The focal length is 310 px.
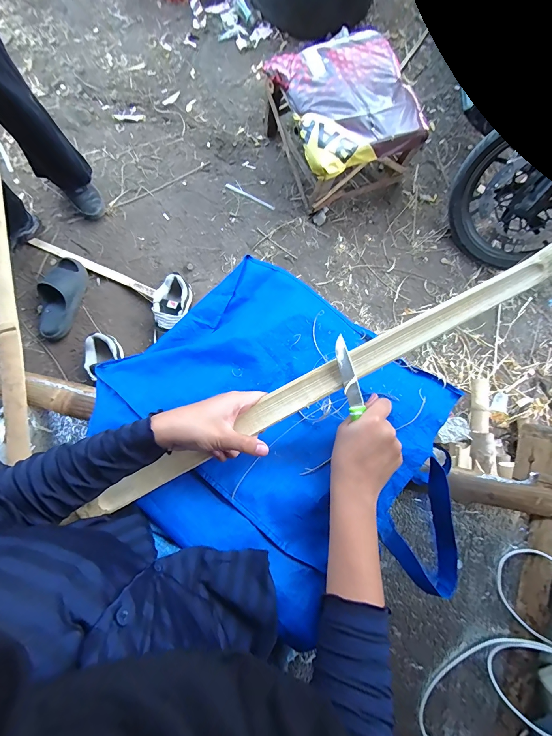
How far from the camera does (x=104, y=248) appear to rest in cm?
115.6

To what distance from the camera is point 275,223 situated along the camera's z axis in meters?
1.238

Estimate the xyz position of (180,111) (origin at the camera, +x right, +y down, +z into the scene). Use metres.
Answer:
(-0.399, -1.072, 1.306)

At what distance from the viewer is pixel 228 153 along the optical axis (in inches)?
50.28

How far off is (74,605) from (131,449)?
0.143 meters

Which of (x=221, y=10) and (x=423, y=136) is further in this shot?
(x=221, y=10)

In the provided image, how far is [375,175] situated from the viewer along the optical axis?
1.292 metres

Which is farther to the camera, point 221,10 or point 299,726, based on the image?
point 221,10

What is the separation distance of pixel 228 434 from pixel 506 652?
0.569 metres

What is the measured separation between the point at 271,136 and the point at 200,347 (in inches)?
48.45

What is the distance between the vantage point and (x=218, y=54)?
1354 millimetres

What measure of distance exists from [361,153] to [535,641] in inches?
49.56

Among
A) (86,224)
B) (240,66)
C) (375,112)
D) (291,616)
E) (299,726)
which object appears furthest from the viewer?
(240,66)

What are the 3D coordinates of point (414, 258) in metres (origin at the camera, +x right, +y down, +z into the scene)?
(0.554, -0.437, 1.248)

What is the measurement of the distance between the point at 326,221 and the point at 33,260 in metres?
1.095

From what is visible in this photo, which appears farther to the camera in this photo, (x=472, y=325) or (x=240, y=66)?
(x=240, y=66)

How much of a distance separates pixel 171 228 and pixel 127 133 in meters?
0.458

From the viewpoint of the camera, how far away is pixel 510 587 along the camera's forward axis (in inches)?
19.45

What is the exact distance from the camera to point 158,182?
1.230 m

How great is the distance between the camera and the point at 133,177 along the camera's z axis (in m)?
1.218

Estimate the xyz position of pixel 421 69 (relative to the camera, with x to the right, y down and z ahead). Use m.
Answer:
(0.638, -1.314, 1.371)

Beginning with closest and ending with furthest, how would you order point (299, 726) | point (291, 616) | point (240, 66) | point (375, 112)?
point (299, 726) → point (291, 616) → point (375, 112) → point (240, 66)

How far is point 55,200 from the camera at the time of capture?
1168 mm
